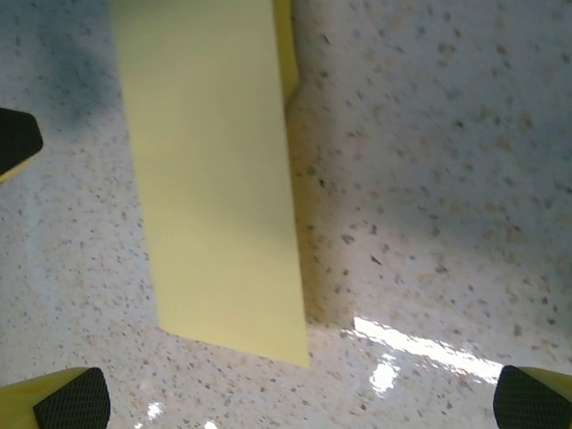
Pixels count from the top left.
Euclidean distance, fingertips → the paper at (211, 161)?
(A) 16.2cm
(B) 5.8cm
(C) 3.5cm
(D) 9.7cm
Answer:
D
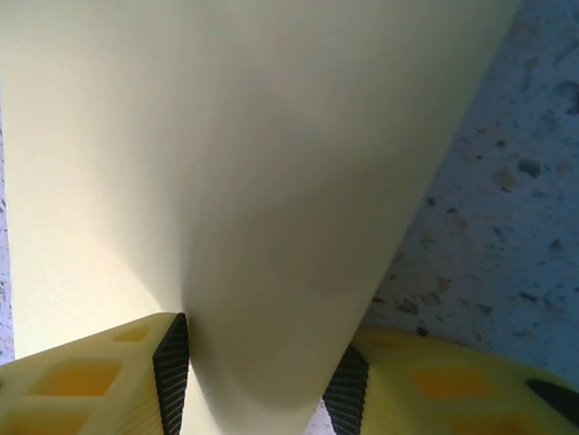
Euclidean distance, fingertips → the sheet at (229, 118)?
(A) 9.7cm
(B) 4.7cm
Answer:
B
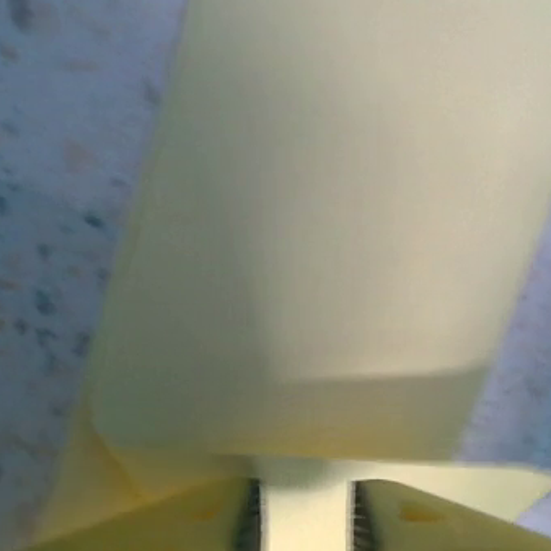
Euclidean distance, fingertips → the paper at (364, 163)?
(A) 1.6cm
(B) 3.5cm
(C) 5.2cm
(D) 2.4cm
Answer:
C
